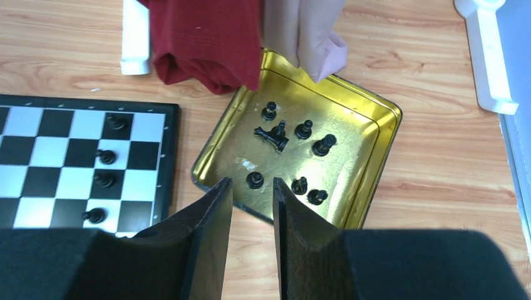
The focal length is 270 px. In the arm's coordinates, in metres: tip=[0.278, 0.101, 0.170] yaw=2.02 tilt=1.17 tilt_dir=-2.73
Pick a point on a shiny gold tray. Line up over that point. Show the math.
Shiny gold tray: at (349, 112)
Where the gripper would land: (246, 207)
Offset right in the picture ≈ 0.126 m
Offset up in the picture ≈ 0.118 m
Picture right, in the arm's axes = (cos(yaw), sin(yaw)) = (cos(2.02), sin(2.02)) = (-0.434, 0.901)
Picture up, in the arm's axes = (-sin(yaw), cos(yaw)) = (-0.901, -0.434)
Move = offset right × picture right + offset up × picture up = 0.126 × (-0.434, 0.901) + 0.118 × (-0.901, -0.434) = (-0.161, 0.062) m
Target = tip + move = (0.278, 0.101) + (-0.161, 0.062) = (0.117, 0.163) m
Length of the move = √((-0.161)² + 0.062²) = 0.173 m
Lined up already (within 0.02 m)? 0.173 ≥ 0.02, so no
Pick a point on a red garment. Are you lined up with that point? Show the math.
Red garment: at (205, 30)
Where the gripper would land: (246, 207)
Offset right in the picture ≈ -0.036 m
Offset up in the picture ≈ 0.115 m
Picture right, in the arm's axes = (cos(yaw), sin(yaw)) = (cos(2.02), sin(2.02)) = (-0.434, 0.901)
Picture up, in the arm's axes = (-sin(yaw), cos(yaw)) = (-0.901, -0.434)
Move = offset right × picture right + offset up × picture up = -0.036 × (-0.434, 0.901) + 0.115 × (-0.901, -0.434) = (-0.088, -0.082) m
Target = tip + move = (0.278, 0.101) + (-0.088, -0.082) = (0.190, 0.019) m
Length of the move = √((-0.088)² + (-0.082)²) = 0.120 m
Lined up (within 0.02 m)? 0.120 ≥ 0.02, so no
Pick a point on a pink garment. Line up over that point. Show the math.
Pink garment: at (299, 35)
Where the gripper would land: (246, 207)
Offset right in the picture ≈ 0.039 m
Offset up in the picture ≈ 0.134 m
Picture right, in the arm's axes = (cos(yaw), sin(yaw)) = (cos(2.02), sin(2.02)) = (-0.434, 0.901)
Picture up, in the arm's axes = (-sin(yaw), cos(yaw)) = (-0.901, -0.434)
Move = offset right × picture right + offset up × picture up = 0.039 × (-0.434, 0.901) + 0.134 × (-0.901, -0.434) = (-0.138, -0.023) m
Target = tip + move = (0.278, 0.101) + (-0.138, -0.023) = (0.140, 0.078) m
Length of the move = √((-0.138)² + (-0.023)²) = 0.140 m
Lined up already (within 0.02 m)? 0.140 ≥ 0.02, so no
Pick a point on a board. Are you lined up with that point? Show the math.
Board: at (56, 129)
Where the gripper would land: (246, 207)
Offset right in the picture ≈ -0.204 m
Offset up in the picture ≈ 0.076 m
Picture right, in the arm's axes = (cos(yaw), sin(yaw)) = (cos(2.02), sin(2.02)) = (-0.434, 0.901)
Picture up, in the arm's axes = (-sin(yaw), cos(yaw)) = (-0.901, -0.434)
Move = offset right × picture right + offset up × picture up = -0.204 × (-0.434, 0.901) + 0.076 × (-0.901, -0.434) = (0.020, -0.217) m
Target = tip + move = (0.278, 0.101) + (0.020, -0.217) = (0.298, -0.116) m
Length of the move = √(0.020² + (-0.217)²) = 0.218 m
Lined up (within 0.02 m)? 0.218 ≥ 0.02, so no
